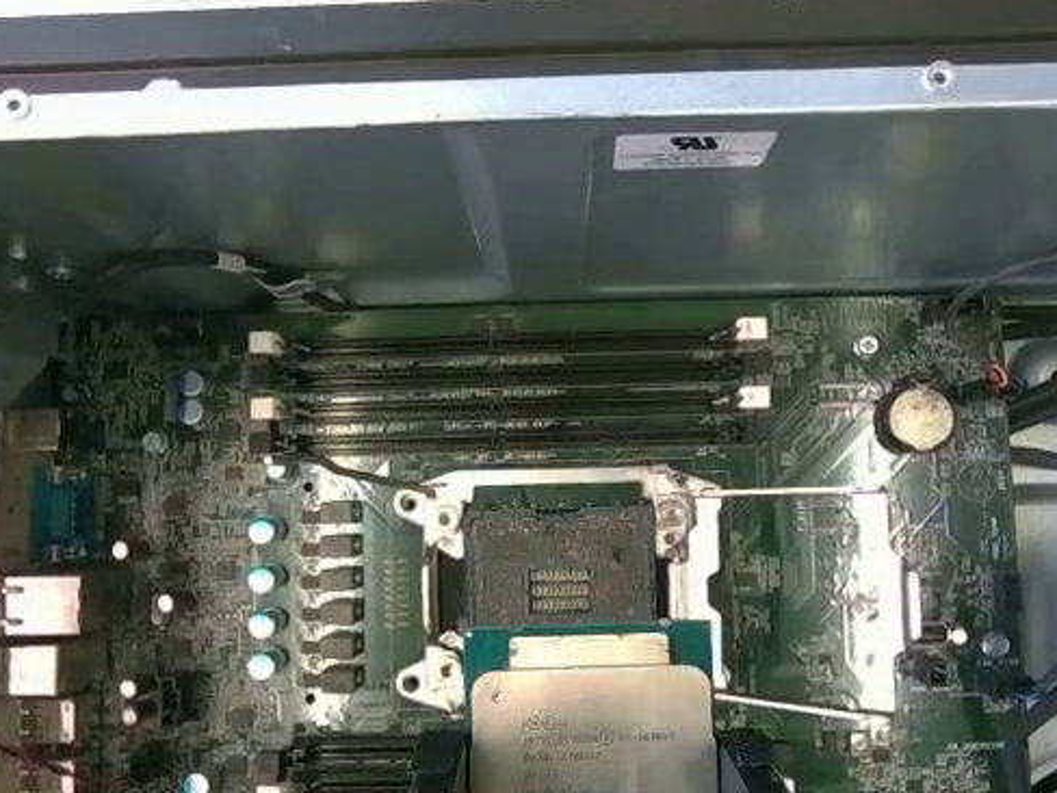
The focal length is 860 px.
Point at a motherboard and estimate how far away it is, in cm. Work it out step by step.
Position in the image: (291, 505)
Edges: (7, 597), (1014, 576)
Apparent size = √((1014 - 7)² + (597 - 576)²) = 1007 px
Actual size ≈ 29.7 cm
Distance = focal length × actual size / apparent size = 860 × 29.7 / 1007 = 25.4 cm
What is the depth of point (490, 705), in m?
0.15
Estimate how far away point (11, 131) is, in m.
0.13
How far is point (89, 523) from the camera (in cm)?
27.1
